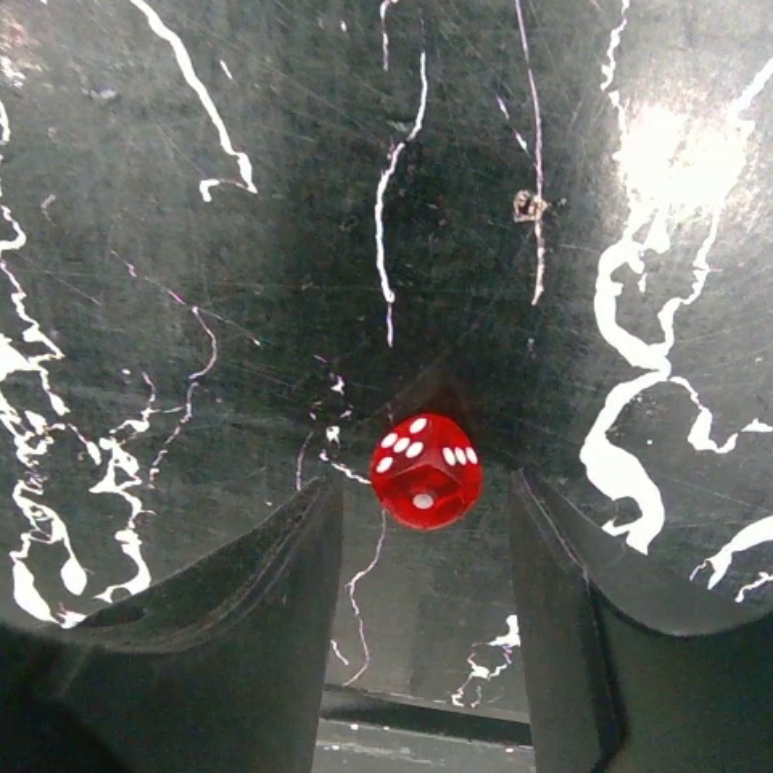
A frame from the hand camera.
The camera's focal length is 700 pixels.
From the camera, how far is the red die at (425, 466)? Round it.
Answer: Roughly 14 centimetres.
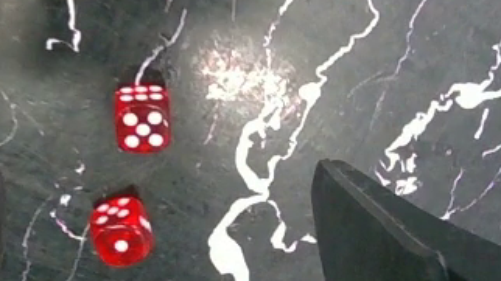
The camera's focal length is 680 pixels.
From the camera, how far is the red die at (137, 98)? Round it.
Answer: Roughly 21 centimetres.
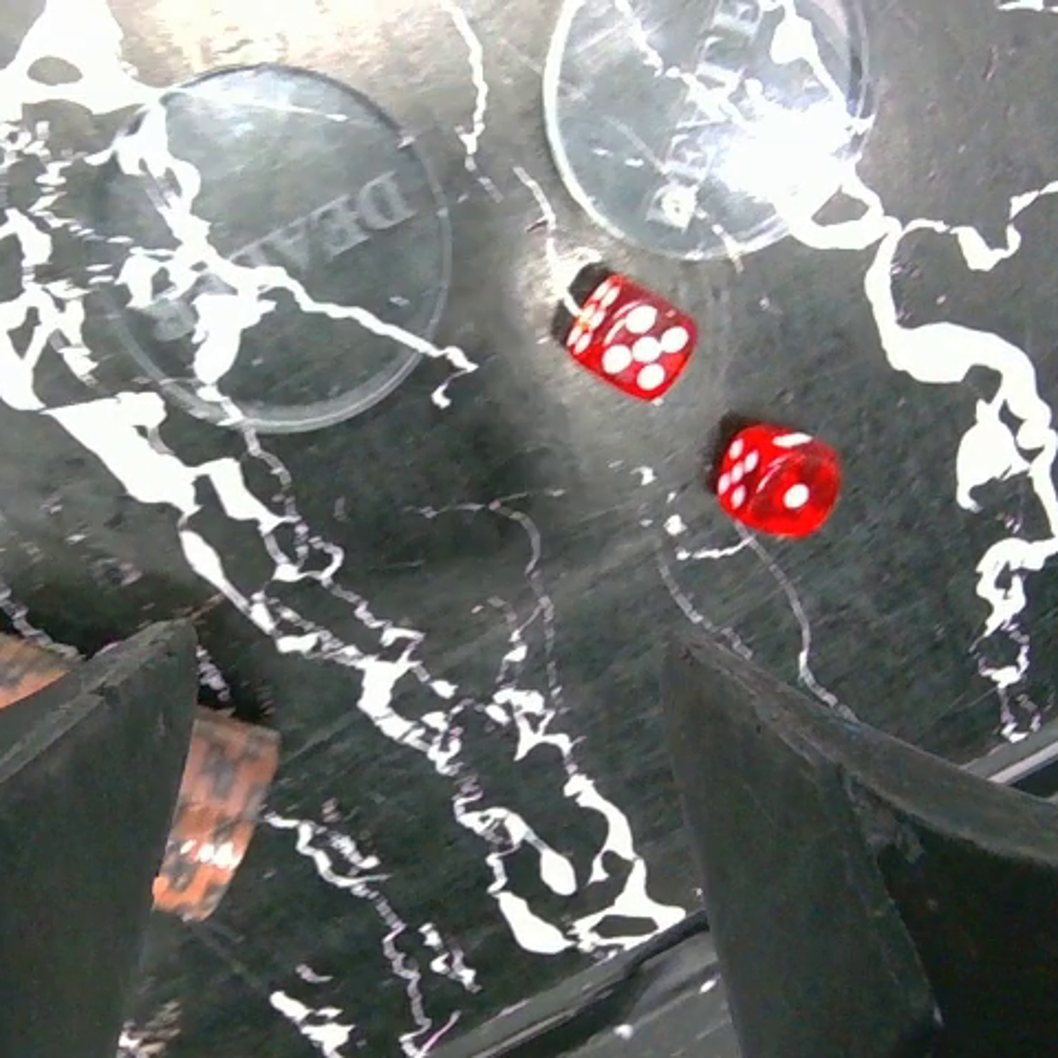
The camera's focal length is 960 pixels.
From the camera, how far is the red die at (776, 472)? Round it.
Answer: Roughly 19 centimetres.
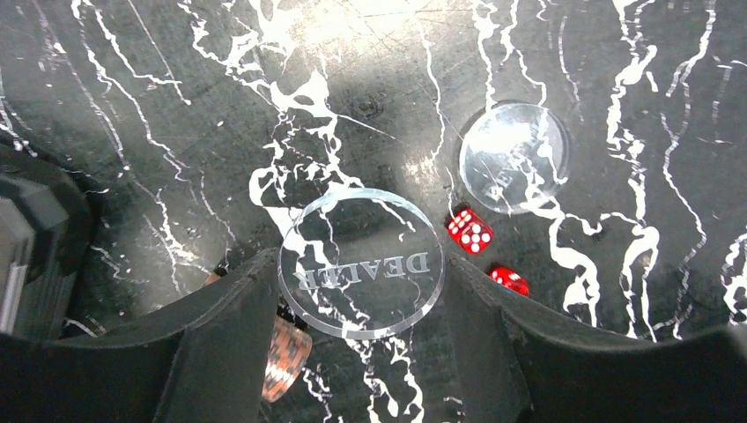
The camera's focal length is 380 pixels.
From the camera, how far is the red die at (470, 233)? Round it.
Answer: Roughly 20 centimetres.
